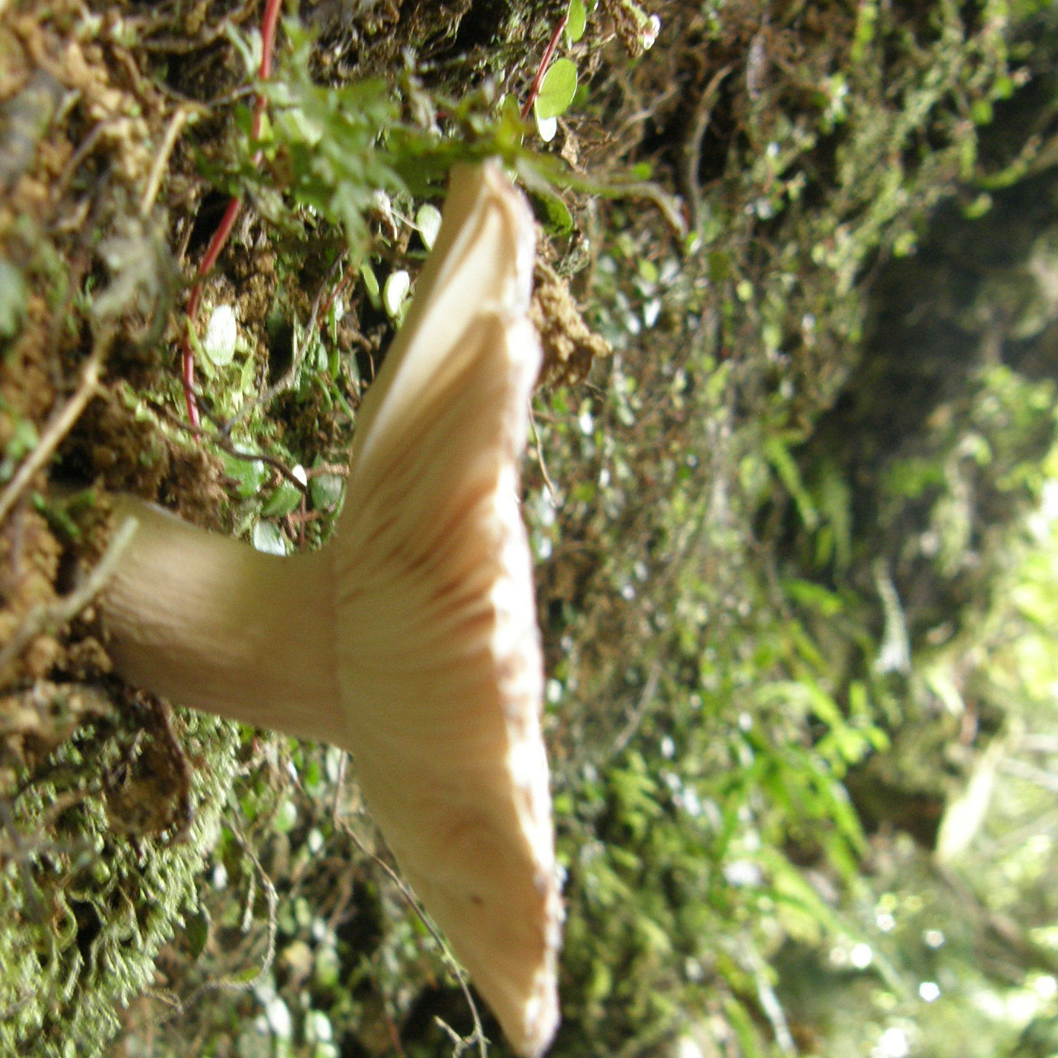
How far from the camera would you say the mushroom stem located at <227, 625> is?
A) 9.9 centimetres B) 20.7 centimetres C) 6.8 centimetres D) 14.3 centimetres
A)
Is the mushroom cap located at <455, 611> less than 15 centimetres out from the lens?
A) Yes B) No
A)
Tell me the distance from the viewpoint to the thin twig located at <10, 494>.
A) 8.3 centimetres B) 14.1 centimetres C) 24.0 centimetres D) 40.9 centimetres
A)
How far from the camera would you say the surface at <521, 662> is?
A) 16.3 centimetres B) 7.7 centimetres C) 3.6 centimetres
B)
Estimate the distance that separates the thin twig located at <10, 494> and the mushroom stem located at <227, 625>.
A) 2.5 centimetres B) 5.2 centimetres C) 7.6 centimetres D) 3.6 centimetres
A)
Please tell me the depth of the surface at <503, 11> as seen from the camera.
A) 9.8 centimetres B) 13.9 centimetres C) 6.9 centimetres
B)
